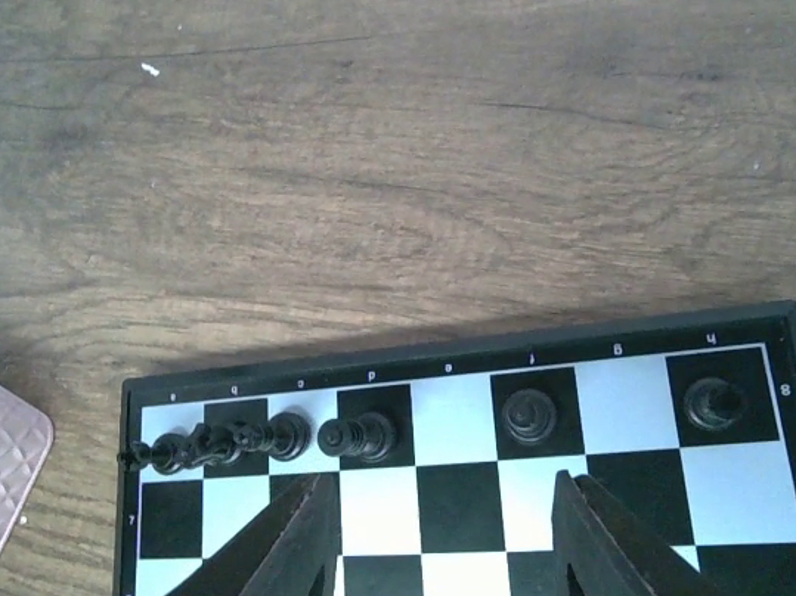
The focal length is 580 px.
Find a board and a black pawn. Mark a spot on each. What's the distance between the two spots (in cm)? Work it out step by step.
Board: pixel (445, 574), depth ~ 20.8 cm
Black pawn: pixel (530, 413), depth ~ 20.8 cm
Difference in the image plane ~ 6.6 cm
Depth difference = 20.8 - 20.8 = 0.0 cm
Distance = sqrt(difference in the image plane**2 + depth difference**2) = sqrt(6.6**2 + 0.0**2) = 6.6 cm
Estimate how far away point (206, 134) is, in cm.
30.3
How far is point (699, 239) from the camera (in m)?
0.23
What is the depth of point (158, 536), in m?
0.24
